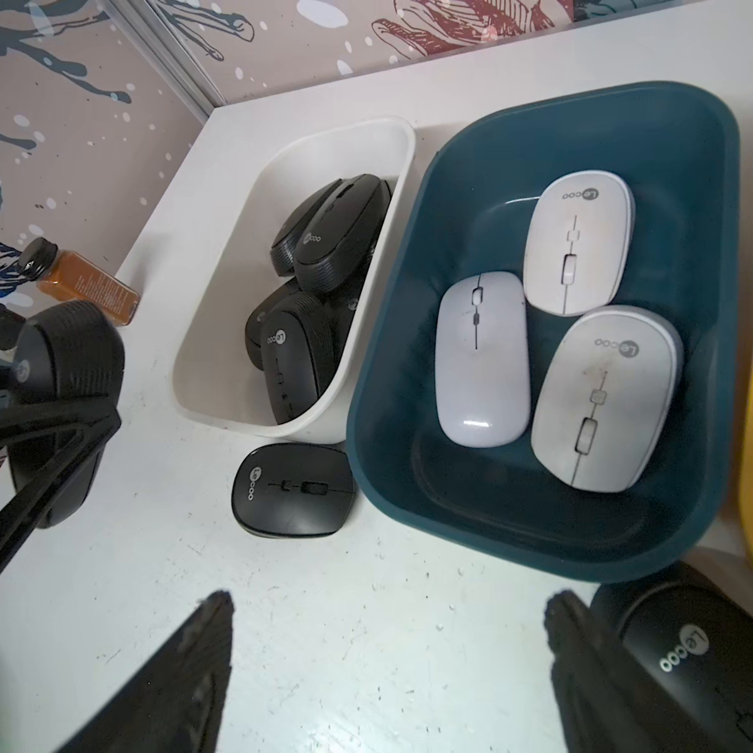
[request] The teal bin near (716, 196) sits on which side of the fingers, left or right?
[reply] It's right for the teal bin near (716, 196).
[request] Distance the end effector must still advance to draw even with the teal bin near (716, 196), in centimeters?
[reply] Close to 15 cm.
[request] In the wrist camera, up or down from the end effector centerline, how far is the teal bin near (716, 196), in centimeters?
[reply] 7 cm up in the tool frame.
